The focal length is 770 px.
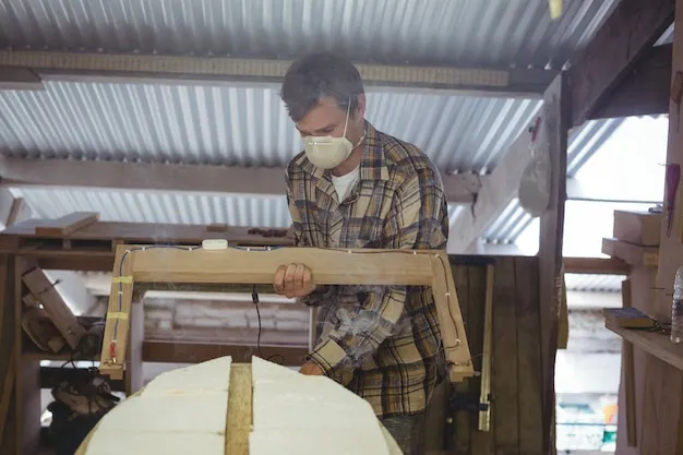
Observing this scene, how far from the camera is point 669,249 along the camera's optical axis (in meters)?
2.22

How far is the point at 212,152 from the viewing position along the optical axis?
340 centimetres

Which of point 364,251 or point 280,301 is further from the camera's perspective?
point 280,301

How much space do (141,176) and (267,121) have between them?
0.67 m

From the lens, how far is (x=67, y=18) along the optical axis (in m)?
2.73

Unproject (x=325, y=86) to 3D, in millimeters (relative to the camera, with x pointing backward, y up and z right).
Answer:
(-1771, 323, -36)

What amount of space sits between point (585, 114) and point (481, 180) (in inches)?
26.2

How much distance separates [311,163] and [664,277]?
3.60 ft

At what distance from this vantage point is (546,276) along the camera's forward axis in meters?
3.13

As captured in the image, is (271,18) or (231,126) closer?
(271,18)

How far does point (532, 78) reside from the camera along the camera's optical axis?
3.01m

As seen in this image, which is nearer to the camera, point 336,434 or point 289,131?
point 336,434

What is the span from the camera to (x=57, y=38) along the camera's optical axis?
284 cm

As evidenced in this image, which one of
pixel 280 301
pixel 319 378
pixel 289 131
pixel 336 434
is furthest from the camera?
pixel 289 131

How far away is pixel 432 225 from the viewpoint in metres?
1.81

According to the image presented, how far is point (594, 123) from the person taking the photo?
338cm

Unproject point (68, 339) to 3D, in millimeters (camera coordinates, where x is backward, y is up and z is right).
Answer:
(-3043, -443, -1077)

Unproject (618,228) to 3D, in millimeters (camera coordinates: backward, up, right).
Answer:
(-3143, -4, 1126)

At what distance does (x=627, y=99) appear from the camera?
2787 mm

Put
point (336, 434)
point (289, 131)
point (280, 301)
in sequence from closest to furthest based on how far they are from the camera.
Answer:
point (336, 434) → point (280, 301) → point (289, 131)

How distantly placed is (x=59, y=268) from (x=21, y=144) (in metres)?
0.63

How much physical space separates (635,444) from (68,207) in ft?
9.08

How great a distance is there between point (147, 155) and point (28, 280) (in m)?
0.76
